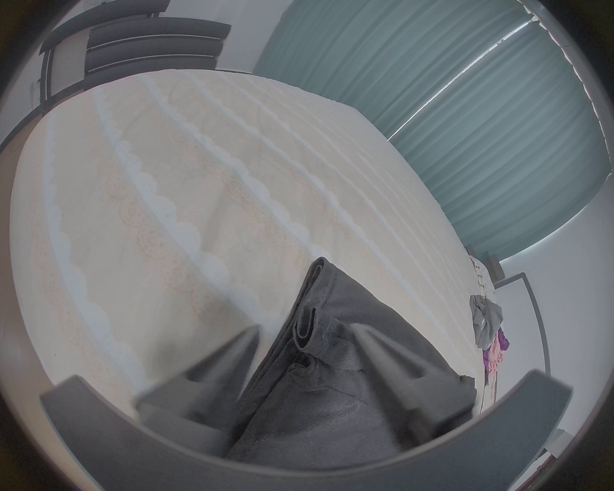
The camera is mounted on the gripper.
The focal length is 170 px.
depth to the surface at column 434, row 151: 41.8 in
distance from camera to the surface at column 208, row 284: 3.7 in
camera-nearest of the surface at column 228, row 283 and the surface at column 238, row 163: The surface at column 228, row 283
the surface at column 153, row 246 distance from viewpoint: 3.2 in
